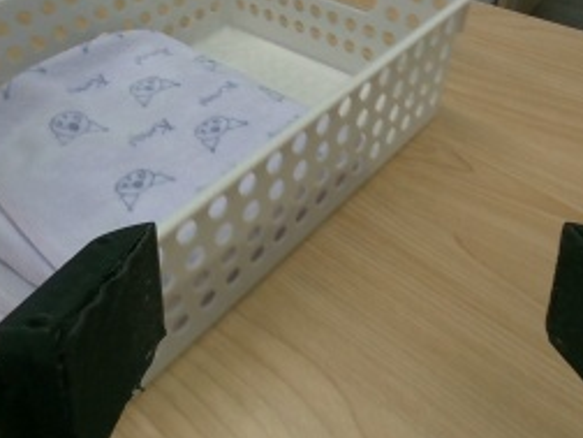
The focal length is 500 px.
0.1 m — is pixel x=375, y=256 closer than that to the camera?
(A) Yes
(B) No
(B) No
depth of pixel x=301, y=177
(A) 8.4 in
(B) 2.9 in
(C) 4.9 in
(A) 8.4 in
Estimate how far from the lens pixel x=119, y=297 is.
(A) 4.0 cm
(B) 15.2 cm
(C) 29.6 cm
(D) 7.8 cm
(D) 7.8 cm
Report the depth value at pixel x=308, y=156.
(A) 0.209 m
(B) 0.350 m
(A) 0.209 m
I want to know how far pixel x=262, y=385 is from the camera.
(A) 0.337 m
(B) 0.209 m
(B) 0.209 m
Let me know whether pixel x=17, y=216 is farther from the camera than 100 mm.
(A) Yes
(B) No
(A) Yes
